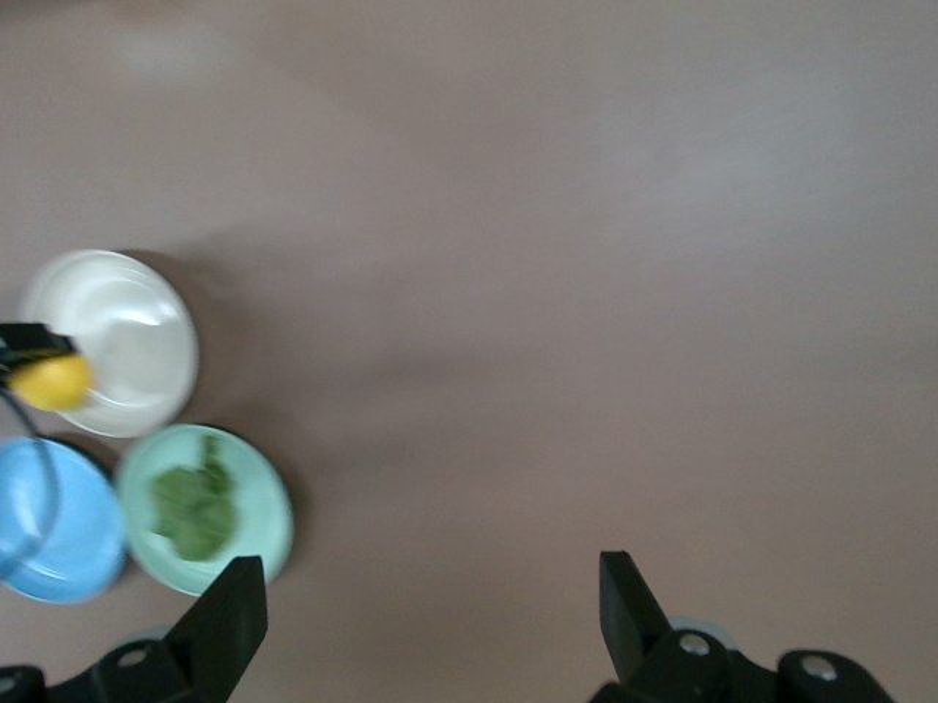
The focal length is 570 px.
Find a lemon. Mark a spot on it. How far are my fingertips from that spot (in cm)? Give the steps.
Where the fingertips would meet: pixel (435, 560), depth ≈ 16.4 cm
Lemon: pixel (50, 384), depth ≈ 47.6 cm
Forward = object depth - fingertip depth = 47.6 - 16.4 = 31.2 cm
Right of the fingertips ≈ -34.7 cm
Down from the fingertips ≈ -3.4 cm
Straight-line distance = sqrt(forward^2 + right^2 + down^2) = sqrt(31.2^2 + (-34.7)^2 + (-3.4)^2) = 46.8 cm
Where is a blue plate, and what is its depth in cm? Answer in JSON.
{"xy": [76, 563], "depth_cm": 64.5}
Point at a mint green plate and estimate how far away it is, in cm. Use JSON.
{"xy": [261, 504], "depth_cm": 60.6}
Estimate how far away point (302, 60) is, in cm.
54.0
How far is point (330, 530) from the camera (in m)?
0.62
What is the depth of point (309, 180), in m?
0.56
